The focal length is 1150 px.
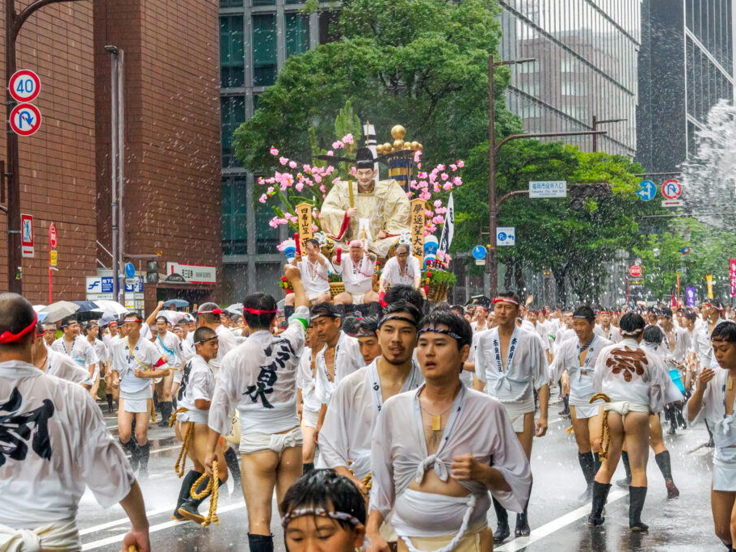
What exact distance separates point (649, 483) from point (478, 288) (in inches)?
1848

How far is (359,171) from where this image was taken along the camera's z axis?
1789 cm

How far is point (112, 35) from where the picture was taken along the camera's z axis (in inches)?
1815

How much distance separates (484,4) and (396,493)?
45324mm

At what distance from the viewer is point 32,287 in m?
37.1

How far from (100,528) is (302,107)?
36237 millimetres

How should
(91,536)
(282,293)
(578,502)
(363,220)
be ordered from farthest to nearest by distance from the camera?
(282,293)
(363,220)
(578,502)
(91,536)

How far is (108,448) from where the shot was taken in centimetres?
465

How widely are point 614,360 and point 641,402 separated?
1.46ft

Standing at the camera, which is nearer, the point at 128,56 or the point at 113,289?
the point at 113,289

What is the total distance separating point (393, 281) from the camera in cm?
1513

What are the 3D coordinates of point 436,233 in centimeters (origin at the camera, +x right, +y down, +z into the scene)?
(200, -122, 3335)

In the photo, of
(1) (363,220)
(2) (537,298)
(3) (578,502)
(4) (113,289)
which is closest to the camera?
(3) (578,502)

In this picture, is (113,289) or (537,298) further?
(537,298)

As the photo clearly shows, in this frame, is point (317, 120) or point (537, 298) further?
point (537, 298)

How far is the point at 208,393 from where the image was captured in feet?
36.3

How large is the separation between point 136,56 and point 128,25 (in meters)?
1.29

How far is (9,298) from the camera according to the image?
15.2 ft

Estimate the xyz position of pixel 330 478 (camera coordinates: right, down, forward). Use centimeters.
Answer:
(-11, 61, 343)

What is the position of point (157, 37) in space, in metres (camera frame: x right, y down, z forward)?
(-8.71, -9.89, 47.44)

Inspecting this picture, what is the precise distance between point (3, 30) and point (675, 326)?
2344cm

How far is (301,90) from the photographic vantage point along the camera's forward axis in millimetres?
44872

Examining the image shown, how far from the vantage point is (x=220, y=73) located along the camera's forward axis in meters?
57.5
